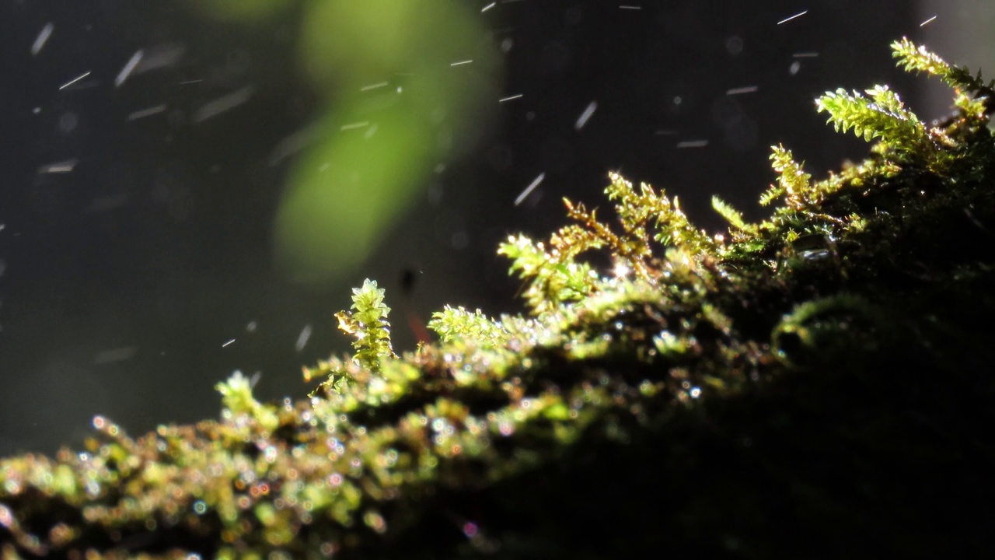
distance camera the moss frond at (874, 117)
9 cm

